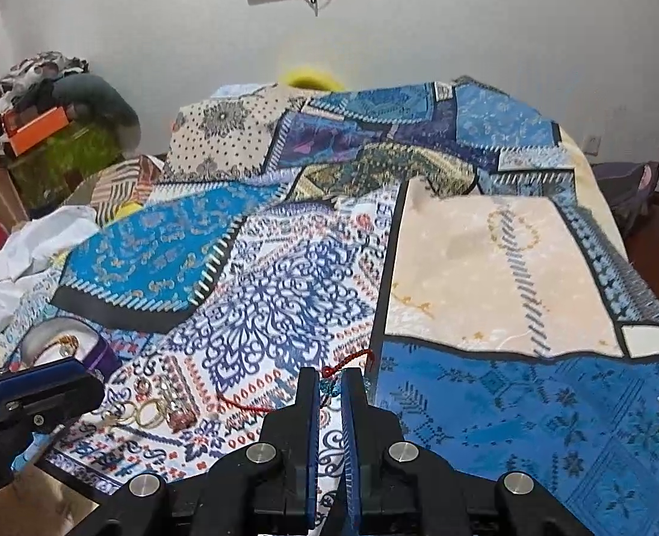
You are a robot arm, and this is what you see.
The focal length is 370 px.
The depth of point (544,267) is 25.9 cm.
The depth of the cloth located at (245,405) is 18.2 cm.
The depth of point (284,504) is 6.4 cm.
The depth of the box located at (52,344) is 24.8 cm.
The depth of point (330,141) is 66.5 cm.
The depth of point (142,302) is 32.0 cm.
